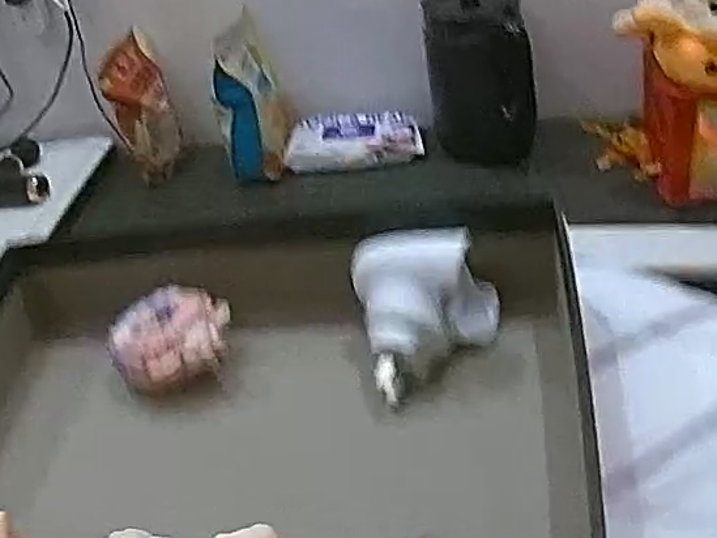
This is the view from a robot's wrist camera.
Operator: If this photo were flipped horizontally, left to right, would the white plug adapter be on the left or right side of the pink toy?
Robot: Left.
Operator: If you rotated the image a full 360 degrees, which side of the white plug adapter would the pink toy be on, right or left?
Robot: Left.
